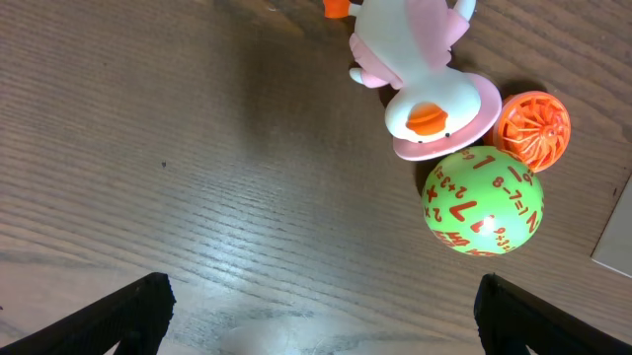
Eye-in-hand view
- TCP approach distance the green numbered ball: 75 millimeters.
- fingertips to the pink-and-white duck toy along approach axis: 95 millimeters.
- wrist-cam gripper alignment to the pink-and-white duck toy: Right by 67 millimeters and up by 32 millimeters.
- sideways offset of the green numbered ball from fingertips: Right by 85 millimeters.
